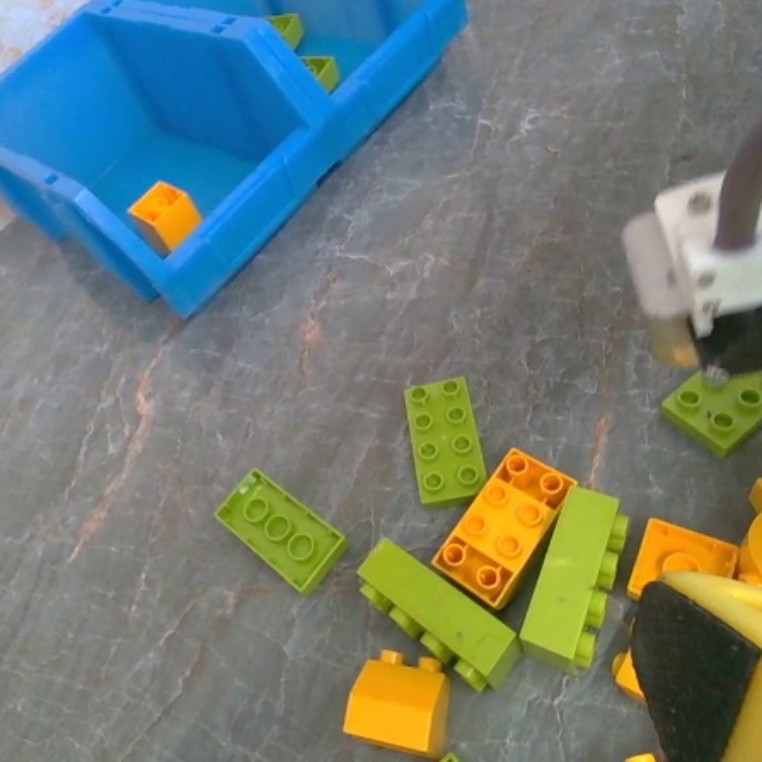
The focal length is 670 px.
To grab the green brick at (x=733, y=403) from the side while staying clear of the small orange brick at (x=399, y=703), approach from its left or right side, camera's view?
Right.
Sweeping across the picture rightward, which of the small orange brick at (x=399, y=703) or the green brick at (x=733, y=403) gets touched last?
The green brick.
